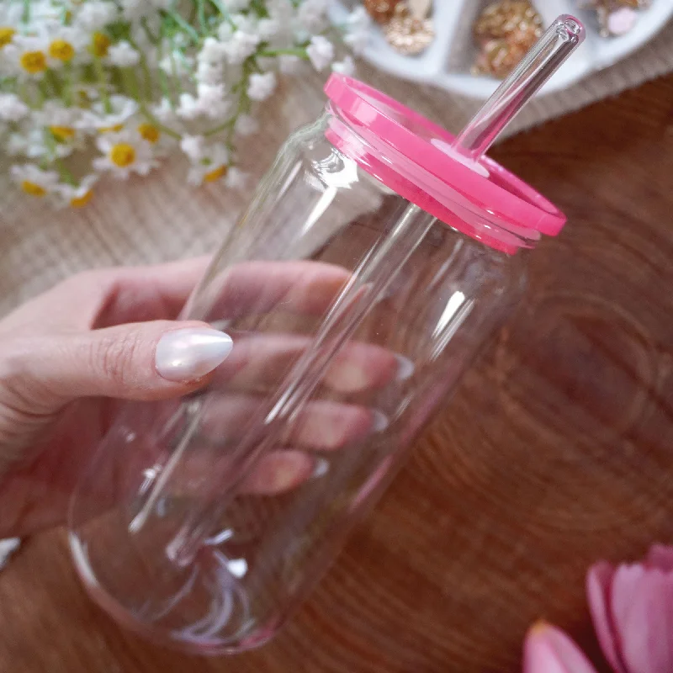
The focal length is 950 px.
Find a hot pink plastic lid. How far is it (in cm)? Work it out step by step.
Position in the image: (436, 169)
Endpoints: (325, 92), (553, 235)
Size in pixels = √((553 − 325)² + (235 − 92)²) = 269 px
Real size ≈ 6.5 cm
Depth = focal length × real size / size in pixels = 950 × 6.5 / 269 = 23.0 cm
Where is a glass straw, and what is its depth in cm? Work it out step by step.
Position in the image: (519, 87)
Endpoints: (460, 154), (576, 19)
Size in pixels = √((576 − 460)² + (154 − 19)²) = 178 px
Real size ≈ 4.2 cm
Depth = focal length × real size / size in pixels = 950 × 4.2 / 178 = 22.4 cm
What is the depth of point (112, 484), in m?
0.31
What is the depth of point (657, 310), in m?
0.31
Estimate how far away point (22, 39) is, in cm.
30.9
